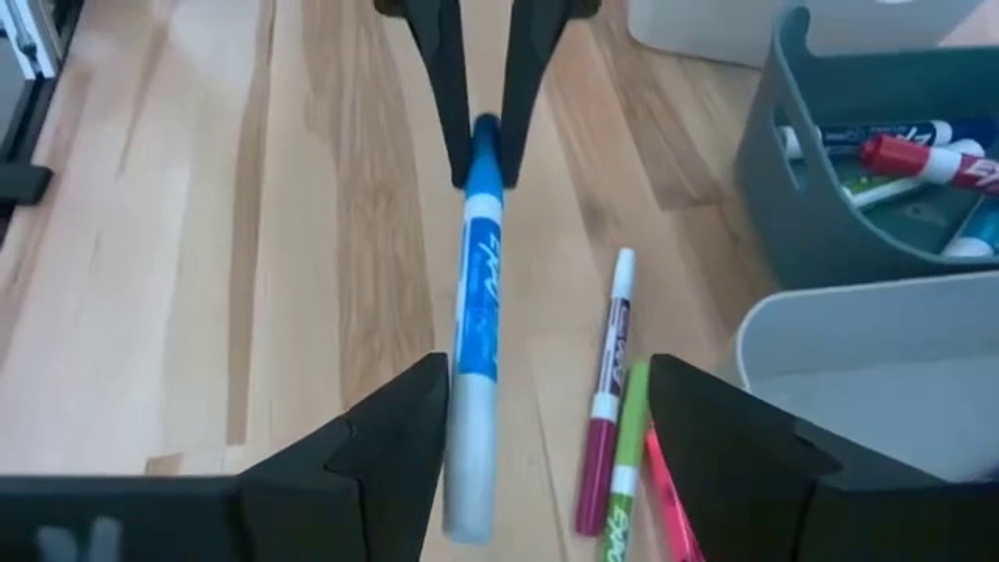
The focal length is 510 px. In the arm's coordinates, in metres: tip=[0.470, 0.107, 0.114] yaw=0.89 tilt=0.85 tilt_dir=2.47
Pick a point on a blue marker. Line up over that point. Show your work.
Blue marker: pixel (470, 458)
Where the gripper would land: (530, 460)
Error right in the picture ≈ -0.016 m
Error up in the picture ≈ -0.020 m
Picture right, in the arm's axes = (cos(yaw), sin(yaw)) = (cos(0.89), sin(0.89)) = (0.629, 0.777)
Picture up, in the arm's axes = (-sin(yaw), cos(yaw)) = (-0.777, 0.629)
Move = error right × picture right + error up × picture up = -0.016 × (0.629, 0.777) + (-0.020) × (-0.777, 0.629) = (0.005, -0.025) m
New position = tip + move = (0.470, 0.107) + (0.005, -0.025) = (0.475, 0.082) m
Length of the move = √(0.005² + (-0.025)²) = 0.025 m
Lined up already (within 0.02 m)? 0.025 ≥ 0.02, so no
